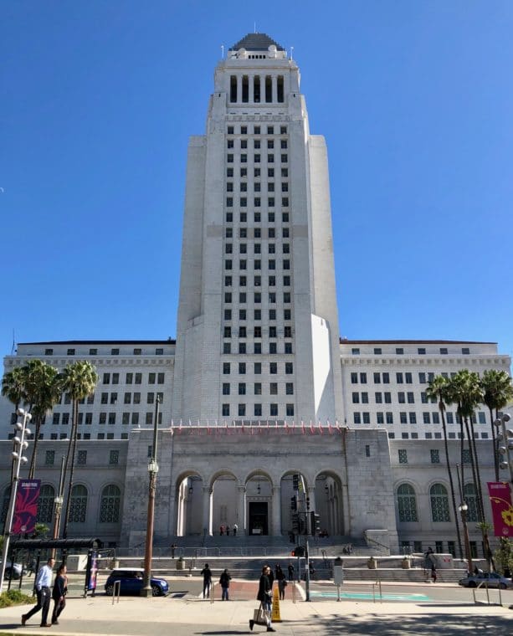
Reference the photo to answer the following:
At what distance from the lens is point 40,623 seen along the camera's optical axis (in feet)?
61.2

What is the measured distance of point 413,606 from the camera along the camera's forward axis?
26.8 metres

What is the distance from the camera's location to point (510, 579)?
38.0 meters

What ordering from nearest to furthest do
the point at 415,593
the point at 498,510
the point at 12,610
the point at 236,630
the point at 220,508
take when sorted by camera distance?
1. the point at 236,630
2. the point at 12,610
3. the point at 498,510
4. the point at 415,593
5. the point at 220,508

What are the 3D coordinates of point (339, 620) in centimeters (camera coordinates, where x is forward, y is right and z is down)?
(2131, 309, 1129)

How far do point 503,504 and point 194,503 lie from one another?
4385 centimetres

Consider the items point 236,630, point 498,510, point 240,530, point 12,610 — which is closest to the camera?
point 236,630

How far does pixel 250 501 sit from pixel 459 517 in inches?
922

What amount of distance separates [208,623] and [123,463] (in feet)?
142

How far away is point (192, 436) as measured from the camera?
57.8 m

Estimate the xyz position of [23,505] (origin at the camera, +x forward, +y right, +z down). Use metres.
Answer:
(36.22, -14.75, 11.86)

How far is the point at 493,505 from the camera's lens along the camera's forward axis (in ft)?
94.1

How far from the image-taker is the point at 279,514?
180 feet

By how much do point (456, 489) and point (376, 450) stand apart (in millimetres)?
11361

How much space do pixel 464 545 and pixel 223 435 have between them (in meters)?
27.4

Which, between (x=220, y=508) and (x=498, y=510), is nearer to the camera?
(x=498, y=510)

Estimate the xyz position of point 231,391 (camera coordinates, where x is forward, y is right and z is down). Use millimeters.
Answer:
(78250, -3440, 10032)

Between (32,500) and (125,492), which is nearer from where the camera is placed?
(32,500)

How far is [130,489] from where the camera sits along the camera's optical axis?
5544 cm

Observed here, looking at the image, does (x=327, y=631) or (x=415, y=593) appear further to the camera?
(x=415, y=593)

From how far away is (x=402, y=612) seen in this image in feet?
79.0

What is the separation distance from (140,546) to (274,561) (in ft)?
44.9

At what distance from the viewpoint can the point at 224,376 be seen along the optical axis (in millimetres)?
78875
